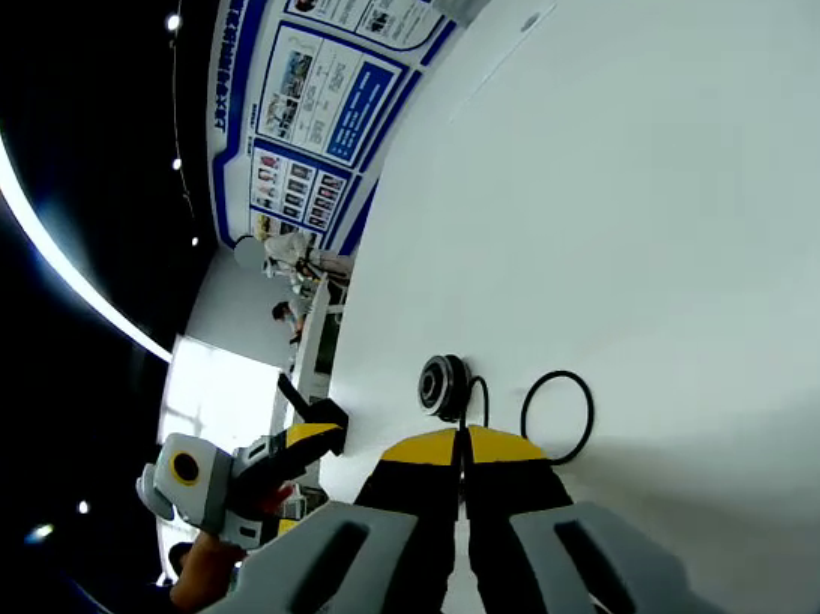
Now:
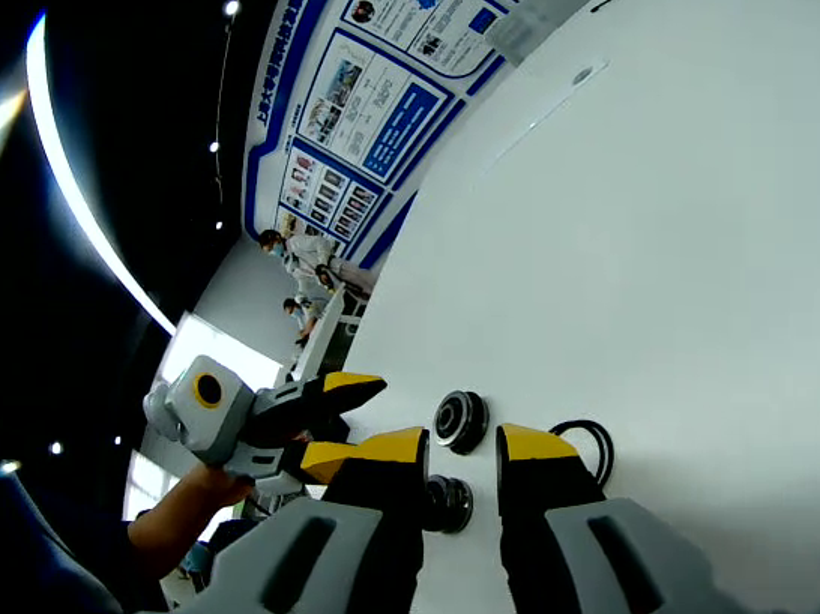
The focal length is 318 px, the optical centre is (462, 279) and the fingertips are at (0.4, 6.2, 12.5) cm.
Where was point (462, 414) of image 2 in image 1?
[443, 379]
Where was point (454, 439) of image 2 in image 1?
[438, 406]
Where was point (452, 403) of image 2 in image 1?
[432, 369]
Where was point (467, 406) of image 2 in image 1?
[447, 370]
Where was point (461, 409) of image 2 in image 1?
[442, 374]
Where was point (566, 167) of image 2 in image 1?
[521, 109]
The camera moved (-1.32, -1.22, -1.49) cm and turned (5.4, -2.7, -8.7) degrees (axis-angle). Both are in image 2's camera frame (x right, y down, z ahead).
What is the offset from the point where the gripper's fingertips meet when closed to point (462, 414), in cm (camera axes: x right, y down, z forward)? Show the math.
Same point in image 1: (443, 379)
Lens distortion: too large to triangulate
Depth ≈ 19.4 cm
Right of the camera ≈ 0.0 cm
Down from the camera ≈ 8.8 cm
Offset = (right, down, depth) − fingertips = (0.0, 8.8, 19.4) − (0.4, 6.2, 12.5) = (-0.4, 2.6, 6.9) cm
Would closing now pinch that exact spot? no
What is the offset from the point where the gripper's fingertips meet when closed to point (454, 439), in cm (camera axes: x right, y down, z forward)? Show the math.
Same point in image 1: (438, 406)
Lens distortion: too large to triangulate
Depth ≈ 18.6 cm
Right of the camera ≈ -0.6 cm
Down from the camera ≈ 10.3 cm
Offset = (right, down, depth) − fingertips = (-0.6, 10.3, 18.6) − (0.4, 6.2, 12.5) = (-1.0, 4.1, 6.1) cm
Would closing now pinch that exact spot? no
